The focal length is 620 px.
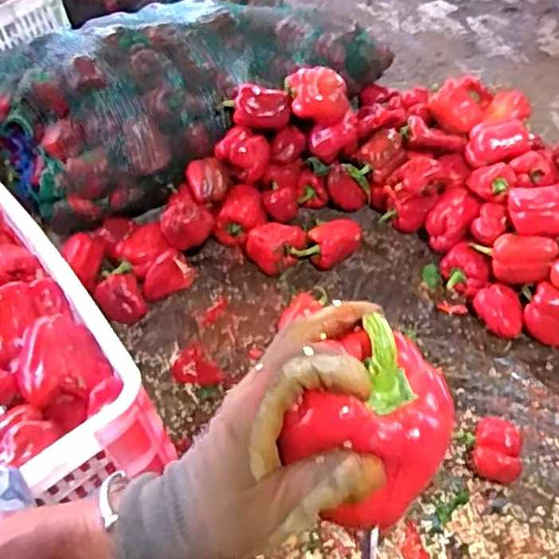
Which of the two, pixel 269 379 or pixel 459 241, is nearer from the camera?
pixel 269 379

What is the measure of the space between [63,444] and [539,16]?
1.61m

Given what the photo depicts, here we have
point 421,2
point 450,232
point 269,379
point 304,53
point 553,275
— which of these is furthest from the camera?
point 421,2

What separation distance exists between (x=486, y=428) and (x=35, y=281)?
607mm

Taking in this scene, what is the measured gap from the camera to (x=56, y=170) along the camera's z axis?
3.538 feet

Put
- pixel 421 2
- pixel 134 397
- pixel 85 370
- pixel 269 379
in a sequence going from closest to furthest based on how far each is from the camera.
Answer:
pixel 269 379 → pixel 134 397 → pixel 85 370 → pixel 421 2

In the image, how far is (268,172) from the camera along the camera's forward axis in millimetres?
1165

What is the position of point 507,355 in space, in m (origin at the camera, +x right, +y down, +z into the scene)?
(0.362, 0.119, 0.961)

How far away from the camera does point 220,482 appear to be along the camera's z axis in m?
0.33

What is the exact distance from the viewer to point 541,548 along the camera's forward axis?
0.80 metres

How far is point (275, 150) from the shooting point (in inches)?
44.80

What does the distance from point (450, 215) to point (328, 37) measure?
46.7cm

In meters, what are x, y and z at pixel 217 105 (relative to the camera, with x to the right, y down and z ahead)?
(-0.110, -0.316, 1.104)

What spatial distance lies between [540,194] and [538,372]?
0.28 meters

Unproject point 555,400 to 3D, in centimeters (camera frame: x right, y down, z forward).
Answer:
(41.2, 18.0, 90.6)

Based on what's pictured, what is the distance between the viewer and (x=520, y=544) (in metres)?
0.81

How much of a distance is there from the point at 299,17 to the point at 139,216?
51.7 cm

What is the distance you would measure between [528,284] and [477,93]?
0.44 m

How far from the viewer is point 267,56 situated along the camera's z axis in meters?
1.20

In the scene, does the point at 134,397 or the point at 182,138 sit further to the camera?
the point at 182,138

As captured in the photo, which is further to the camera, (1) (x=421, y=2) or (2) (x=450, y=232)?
(1) (x=421, y=2)

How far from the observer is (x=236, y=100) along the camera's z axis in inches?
43.24

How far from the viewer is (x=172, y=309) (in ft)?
3.51
